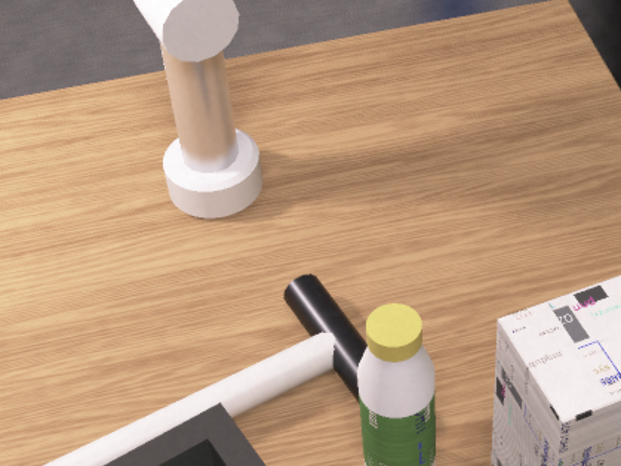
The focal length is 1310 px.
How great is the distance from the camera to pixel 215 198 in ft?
3.07

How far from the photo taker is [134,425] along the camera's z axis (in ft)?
2.64

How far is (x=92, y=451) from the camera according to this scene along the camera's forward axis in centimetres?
79.4

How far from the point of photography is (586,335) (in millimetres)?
608
